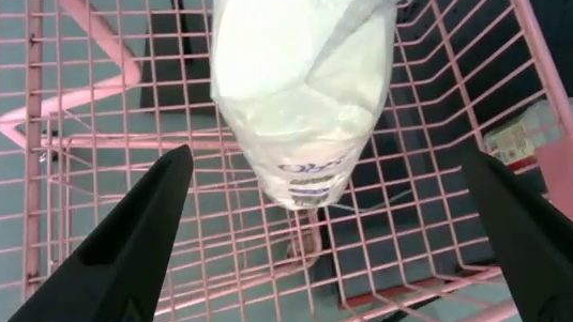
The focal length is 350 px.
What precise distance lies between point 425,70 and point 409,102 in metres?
0.063

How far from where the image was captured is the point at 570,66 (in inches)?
20.62

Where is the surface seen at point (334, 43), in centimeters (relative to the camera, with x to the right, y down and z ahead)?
(1.8, -4.3, 12.8)

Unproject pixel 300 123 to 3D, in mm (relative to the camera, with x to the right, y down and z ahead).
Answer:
(6, -14, 137)

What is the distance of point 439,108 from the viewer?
45.5 centimetres

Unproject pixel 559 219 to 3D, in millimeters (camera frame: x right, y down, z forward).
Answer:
(70, 15, 85)

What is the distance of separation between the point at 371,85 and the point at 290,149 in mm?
41

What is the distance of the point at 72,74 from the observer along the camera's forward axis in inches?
33.49

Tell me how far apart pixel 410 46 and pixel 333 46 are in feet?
1.317

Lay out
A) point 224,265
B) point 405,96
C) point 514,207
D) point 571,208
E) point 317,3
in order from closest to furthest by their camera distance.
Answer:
point 514,207 → point 317,3 → point 571,208 → point 405,96 → point 224,265

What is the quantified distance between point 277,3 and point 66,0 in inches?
13.96

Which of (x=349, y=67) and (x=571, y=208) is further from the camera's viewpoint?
(x=571, y=208)

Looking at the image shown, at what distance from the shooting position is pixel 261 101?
0.137 metres

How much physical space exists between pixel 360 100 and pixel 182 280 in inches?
28.57

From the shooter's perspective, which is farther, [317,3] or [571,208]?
[571,208]

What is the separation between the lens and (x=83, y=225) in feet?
2.421

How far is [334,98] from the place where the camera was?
0.133 m

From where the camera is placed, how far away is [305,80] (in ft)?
0.431

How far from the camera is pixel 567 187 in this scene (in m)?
0.194

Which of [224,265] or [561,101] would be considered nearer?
[561,101]

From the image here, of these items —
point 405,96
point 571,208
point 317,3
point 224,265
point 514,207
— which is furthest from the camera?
point 224,265

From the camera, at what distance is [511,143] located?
38.2 cm
